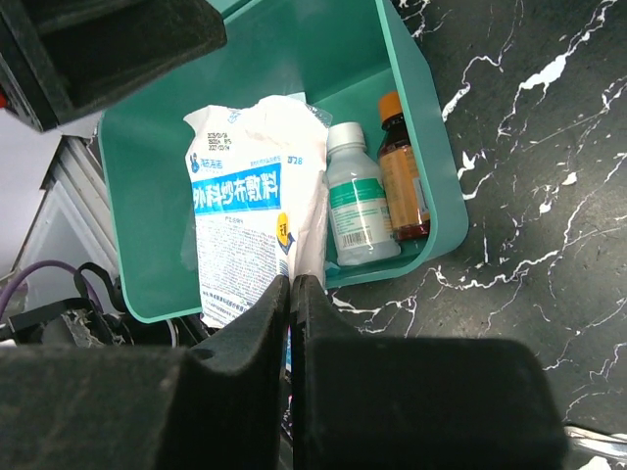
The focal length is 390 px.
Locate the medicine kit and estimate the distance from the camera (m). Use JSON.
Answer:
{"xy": [397, 78], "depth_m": 0.164}

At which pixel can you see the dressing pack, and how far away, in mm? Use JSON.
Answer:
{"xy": [250, 215], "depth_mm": 162}

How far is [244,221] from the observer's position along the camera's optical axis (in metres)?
0.166

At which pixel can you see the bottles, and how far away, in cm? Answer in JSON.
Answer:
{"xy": [362, 211], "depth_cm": 25.7}

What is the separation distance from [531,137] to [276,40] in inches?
6.81

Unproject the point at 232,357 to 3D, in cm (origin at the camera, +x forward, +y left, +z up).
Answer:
(6.9, 1.5, -2.1)

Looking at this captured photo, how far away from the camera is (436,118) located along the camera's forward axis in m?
0.237

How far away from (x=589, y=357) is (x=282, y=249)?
0.212 meters

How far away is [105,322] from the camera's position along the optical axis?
0.343 meters

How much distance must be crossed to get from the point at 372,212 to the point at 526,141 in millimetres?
109

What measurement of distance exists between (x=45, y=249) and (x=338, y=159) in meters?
0.515

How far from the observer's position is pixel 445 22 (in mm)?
271

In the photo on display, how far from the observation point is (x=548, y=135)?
0.242 m

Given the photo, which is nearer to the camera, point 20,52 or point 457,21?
point 20,52

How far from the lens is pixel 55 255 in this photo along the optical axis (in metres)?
0.553

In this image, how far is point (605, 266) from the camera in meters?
0.229

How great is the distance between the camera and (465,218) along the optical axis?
0.256 meters

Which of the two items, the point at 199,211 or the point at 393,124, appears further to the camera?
the point at 393,124

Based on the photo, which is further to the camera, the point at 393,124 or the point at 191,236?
the point at 191,236

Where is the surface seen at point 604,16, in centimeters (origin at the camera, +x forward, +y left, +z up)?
(22.6, -17.2, 13.2)
